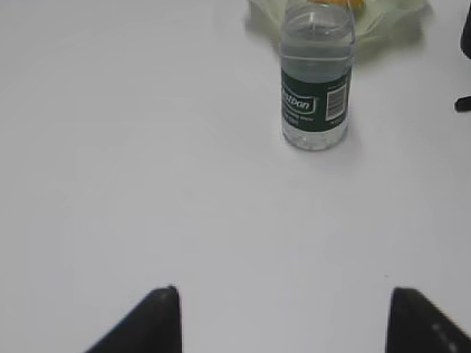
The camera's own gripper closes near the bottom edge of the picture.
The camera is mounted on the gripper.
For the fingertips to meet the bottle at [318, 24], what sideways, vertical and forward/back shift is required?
Head 3 cm right, 4 cm up and 31 cm forward.
